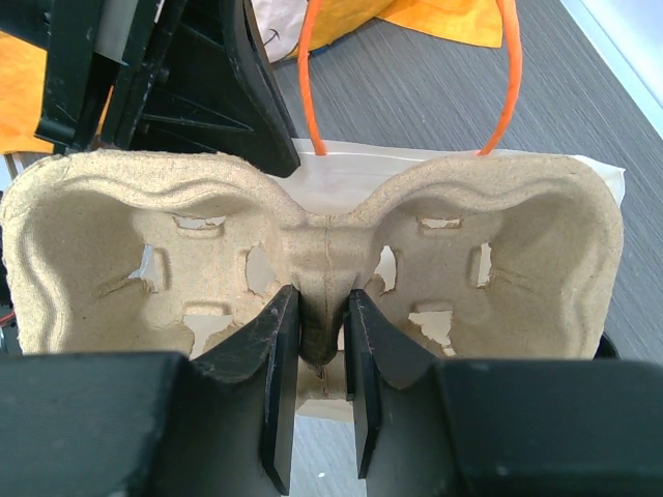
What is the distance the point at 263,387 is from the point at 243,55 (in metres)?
0.117

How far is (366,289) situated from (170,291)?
8.5 cm

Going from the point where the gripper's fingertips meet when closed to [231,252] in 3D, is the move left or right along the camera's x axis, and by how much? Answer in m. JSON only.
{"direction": "left", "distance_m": 0.039}

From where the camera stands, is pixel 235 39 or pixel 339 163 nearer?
pixel 235 39

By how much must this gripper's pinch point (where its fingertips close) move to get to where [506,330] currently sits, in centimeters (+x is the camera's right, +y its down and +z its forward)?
(7.4, 1.6, 1.7)

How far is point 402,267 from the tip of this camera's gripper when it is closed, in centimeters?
3.7

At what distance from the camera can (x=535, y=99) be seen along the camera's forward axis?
1.581ft

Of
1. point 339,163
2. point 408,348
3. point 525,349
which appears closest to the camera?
point 408,348

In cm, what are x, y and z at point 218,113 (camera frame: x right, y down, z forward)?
(-4.7, -5.5, 16.4)

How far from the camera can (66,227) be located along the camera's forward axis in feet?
0.450

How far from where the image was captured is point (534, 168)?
5.06 inches

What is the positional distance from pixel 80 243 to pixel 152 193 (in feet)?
0.134

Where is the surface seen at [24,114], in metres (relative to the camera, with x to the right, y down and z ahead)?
(-0.337, -0.146, 0.437)

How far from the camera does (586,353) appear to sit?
0.141m

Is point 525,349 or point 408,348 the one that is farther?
point 525,349

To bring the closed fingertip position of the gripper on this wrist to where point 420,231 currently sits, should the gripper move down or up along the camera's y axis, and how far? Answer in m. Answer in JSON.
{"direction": "up", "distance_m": 0.025}

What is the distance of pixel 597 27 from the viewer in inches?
19.48

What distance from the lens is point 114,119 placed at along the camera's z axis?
0.139 m

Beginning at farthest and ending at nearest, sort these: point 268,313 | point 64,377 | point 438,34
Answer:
point 438,34 > point 268,313 > point 64,377

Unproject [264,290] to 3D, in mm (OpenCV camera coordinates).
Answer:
(-28, 18, 168)

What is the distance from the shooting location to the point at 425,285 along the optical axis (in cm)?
17.0

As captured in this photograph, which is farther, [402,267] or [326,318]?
[402,267]

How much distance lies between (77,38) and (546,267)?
6.57 inches

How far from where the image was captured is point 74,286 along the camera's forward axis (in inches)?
5.60

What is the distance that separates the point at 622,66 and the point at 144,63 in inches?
22.38

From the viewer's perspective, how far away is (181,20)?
0.389 ft

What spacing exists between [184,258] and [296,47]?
0.400 metres
